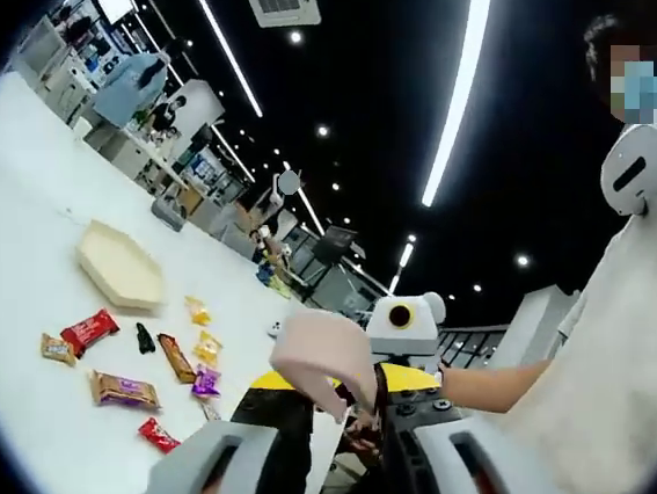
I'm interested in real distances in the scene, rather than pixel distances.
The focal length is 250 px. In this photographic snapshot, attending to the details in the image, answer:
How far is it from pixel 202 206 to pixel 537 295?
562.0 cm

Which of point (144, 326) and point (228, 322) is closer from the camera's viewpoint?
point (144, 326)

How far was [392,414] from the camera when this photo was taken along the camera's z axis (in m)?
0.06

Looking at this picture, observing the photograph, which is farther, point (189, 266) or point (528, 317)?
point (528, 317)

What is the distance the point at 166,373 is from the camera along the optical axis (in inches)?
9.41

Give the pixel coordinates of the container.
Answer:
(118, 269)

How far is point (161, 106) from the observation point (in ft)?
8.81

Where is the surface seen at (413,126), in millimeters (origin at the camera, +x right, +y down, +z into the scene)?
(888, -1287, 2281)

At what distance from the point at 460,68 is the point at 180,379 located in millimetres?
1909

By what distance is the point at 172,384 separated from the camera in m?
0.23

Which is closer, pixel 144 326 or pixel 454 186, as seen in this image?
pixel 144 326

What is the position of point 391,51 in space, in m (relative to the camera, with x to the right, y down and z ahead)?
(0.523, -1.729, 1.599)

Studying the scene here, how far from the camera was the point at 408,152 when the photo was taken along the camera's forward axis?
8.853 ft

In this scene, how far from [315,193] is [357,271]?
2.02 metres

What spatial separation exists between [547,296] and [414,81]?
105.63 inches

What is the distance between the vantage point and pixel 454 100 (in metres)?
1.37

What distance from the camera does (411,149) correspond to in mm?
2589

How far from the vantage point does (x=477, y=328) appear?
4527 millimetres
